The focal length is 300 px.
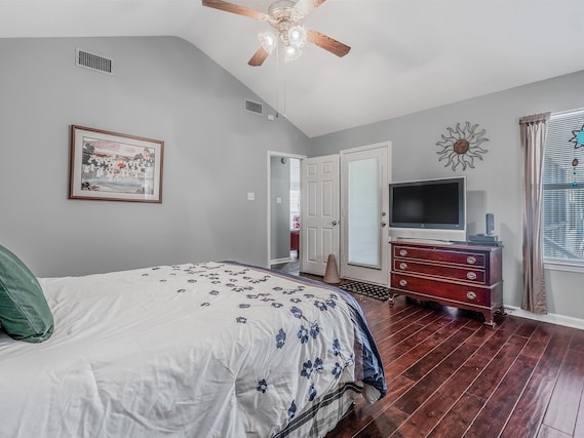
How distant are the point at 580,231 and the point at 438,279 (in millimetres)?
1401

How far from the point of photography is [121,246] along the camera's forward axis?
339 centimetres

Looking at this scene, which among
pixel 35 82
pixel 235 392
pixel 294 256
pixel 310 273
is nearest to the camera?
pixel 235 392

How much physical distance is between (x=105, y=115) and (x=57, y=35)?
76 centimetres

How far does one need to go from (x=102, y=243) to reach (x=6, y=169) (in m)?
1.01

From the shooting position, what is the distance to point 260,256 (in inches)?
180

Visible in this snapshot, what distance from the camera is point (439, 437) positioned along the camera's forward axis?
1440 millimetres

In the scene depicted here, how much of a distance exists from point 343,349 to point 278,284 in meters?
0.57

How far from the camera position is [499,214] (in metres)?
3.21

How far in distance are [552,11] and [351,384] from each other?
3.20 m

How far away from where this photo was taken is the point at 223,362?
1.08 m

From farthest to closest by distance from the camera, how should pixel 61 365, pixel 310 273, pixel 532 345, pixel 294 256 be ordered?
1. pixel 294 256
2. pixel 310 273
3. pixel 532 345
4. pixel 61 365

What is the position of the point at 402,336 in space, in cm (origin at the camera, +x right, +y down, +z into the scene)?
(100, 106, 261)

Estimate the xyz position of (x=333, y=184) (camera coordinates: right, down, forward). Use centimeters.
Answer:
(69, -58, 486)

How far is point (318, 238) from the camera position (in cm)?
509

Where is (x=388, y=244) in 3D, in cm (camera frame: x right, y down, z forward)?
(139, 37, 417)

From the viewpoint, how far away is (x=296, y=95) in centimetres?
437

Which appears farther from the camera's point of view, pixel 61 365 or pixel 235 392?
pixel 235 392

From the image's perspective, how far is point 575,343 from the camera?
2.42 meters

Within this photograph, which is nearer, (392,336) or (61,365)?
(61,365)

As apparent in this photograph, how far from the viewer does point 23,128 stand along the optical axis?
284 centimetres

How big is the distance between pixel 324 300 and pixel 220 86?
364 cm
